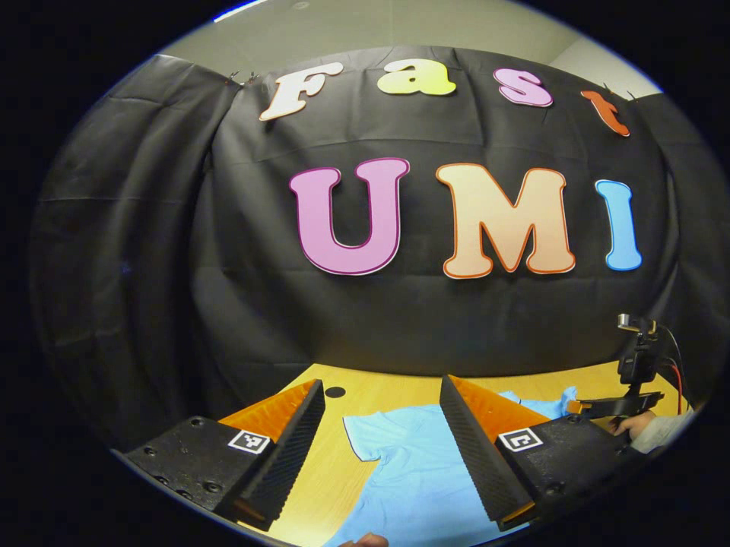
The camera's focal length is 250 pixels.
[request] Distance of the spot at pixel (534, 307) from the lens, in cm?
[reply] roughly 46.6 cm
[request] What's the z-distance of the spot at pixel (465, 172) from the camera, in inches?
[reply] roughly 18.6 in
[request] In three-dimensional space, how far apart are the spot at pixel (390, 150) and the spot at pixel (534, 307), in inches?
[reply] roughly 21.7 in
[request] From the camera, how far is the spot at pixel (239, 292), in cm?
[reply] roughly 67.1 cm
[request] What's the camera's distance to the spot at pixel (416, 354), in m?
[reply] roughly 0.581 m
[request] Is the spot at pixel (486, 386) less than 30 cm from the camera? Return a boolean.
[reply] false
